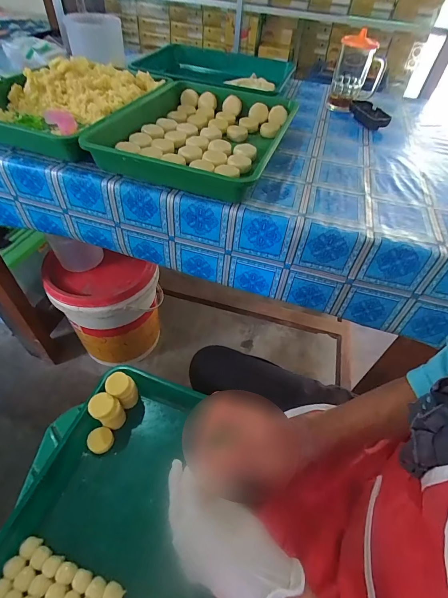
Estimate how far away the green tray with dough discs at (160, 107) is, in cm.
56.0
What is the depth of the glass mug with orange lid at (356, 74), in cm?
69.8
